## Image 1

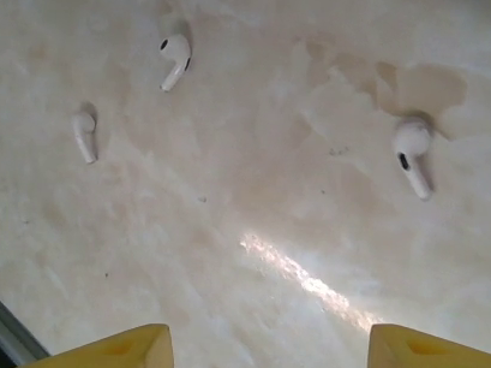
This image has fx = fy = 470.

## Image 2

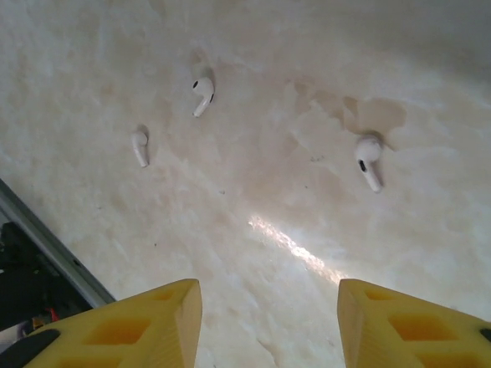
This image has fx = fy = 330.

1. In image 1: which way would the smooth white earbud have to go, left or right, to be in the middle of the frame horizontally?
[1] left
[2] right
1
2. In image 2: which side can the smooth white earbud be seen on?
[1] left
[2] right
2
